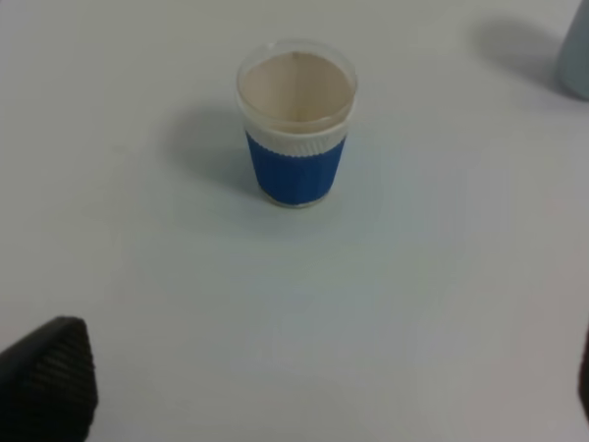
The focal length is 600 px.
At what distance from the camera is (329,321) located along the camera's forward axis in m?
0.37

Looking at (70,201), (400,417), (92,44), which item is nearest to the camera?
(400,417)

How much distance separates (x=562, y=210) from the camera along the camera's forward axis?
16.77 inches

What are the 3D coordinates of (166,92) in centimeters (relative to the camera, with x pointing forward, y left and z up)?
(49.7, 10.7, 10.7)

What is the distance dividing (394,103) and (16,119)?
0.30 metres

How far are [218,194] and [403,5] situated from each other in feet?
0.93

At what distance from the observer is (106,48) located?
0.53m

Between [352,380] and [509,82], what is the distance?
305 millimetres

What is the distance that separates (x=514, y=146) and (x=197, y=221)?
0.25 m

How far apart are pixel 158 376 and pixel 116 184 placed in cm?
15.6

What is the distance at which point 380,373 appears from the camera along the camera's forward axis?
13.76 inches

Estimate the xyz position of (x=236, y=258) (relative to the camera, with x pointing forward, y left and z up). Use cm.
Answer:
(39.9, 3.9, -2.5)

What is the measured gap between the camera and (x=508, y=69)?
519 mm

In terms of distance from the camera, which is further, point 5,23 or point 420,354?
point 5,23

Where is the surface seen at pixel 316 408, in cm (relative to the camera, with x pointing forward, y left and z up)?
(33.7, -1.2, -10.4)

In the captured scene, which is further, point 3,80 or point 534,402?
point 3,80

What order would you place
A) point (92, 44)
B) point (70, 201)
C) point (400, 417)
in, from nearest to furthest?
1. point (400, 417)
2. point (70, 201)
3. point (92, 44)

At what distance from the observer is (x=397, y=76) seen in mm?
513

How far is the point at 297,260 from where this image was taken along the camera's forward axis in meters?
0.40

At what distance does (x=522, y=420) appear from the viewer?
1.095 feet

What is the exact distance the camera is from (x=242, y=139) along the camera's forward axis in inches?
18.35

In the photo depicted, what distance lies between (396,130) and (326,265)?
141 mm

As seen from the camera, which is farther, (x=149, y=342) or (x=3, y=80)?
(x=3, y=80)
